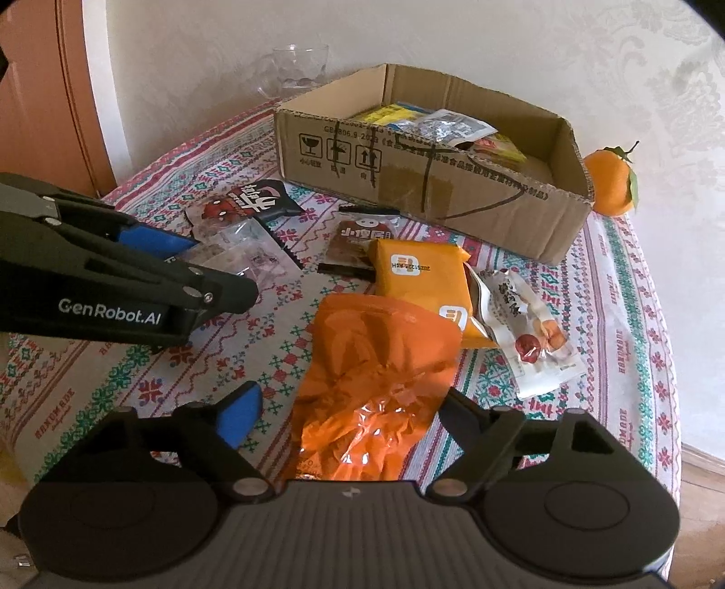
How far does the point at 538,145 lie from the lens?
13.90 inches

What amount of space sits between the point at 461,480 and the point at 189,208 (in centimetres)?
28.0

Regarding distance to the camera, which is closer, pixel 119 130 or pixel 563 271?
pixel 563 271

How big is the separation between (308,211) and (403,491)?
0.768 ft

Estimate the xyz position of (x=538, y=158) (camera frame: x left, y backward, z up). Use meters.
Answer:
(-0.251, -0.364, 0.202)

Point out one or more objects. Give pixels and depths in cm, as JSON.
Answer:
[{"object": "mandarin", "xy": [610, 181], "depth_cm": 28.1}, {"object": "crumpled orange bag", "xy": [376, 363], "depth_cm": 15.1}, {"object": "white dried-fruit packet", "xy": [530, 331], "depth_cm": 17.3}]

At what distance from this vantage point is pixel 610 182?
0.921ft

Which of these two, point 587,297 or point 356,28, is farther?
point 356,28

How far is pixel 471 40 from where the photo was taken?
31.2 cm

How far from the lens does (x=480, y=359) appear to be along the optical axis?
0.181 m

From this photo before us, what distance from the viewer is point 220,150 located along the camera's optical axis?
12.95 inches

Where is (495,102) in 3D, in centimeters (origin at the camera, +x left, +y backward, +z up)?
(-18.6, -34.3, 26.7)

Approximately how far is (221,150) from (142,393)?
0.286 m

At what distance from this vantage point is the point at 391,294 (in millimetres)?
172

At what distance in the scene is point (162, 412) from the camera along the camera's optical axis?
0.149 metres

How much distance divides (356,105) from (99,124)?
2.438ft

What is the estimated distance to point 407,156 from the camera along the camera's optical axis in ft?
0.703
